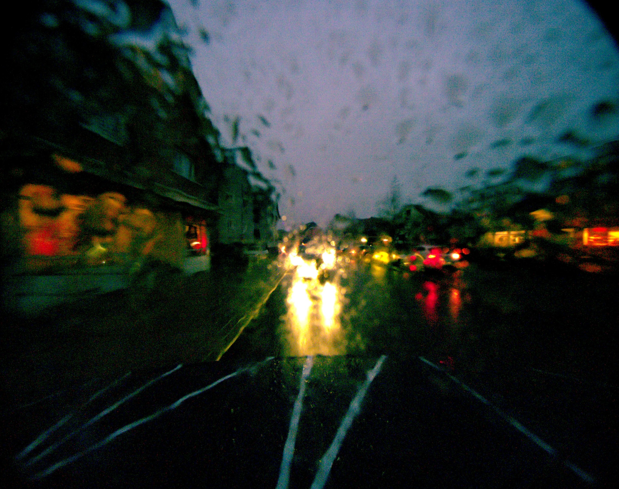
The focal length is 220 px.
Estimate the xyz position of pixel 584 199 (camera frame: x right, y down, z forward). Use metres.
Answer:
(26.43, -4.52, 20.99)

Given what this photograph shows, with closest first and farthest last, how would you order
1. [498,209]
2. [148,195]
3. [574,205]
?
[148,195] < [574,205] < [498,209]

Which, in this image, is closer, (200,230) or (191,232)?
(191,232)

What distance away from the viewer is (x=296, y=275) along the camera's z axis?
12.1 m

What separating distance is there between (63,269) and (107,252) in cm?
119

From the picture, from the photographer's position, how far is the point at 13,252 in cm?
453

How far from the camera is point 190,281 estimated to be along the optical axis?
379 inches

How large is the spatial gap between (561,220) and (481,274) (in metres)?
20.2

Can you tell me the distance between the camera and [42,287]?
16.4 ft

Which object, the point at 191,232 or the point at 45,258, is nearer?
the point at 45,258

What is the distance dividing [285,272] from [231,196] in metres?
10.8

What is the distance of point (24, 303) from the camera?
15.0 feet

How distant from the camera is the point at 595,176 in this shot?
62.8 feet

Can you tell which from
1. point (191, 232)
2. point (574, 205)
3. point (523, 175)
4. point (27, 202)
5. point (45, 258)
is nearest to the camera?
point (27, 202)

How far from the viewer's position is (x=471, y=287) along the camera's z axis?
8.01 metres

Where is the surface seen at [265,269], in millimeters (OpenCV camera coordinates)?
(-3140, 1549, 14958)

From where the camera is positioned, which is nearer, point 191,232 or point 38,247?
point 38,247

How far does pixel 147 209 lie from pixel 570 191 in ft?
111

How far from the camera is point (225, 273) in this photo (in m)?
12.4

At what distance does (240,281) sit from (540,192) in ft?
104

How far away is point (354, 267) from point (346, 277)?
17.4 ft

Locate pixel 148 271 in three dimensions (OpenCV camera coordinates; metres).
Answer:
(-6.38, 0.98, 8.57)

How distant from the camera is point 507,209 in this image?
28.2 metres
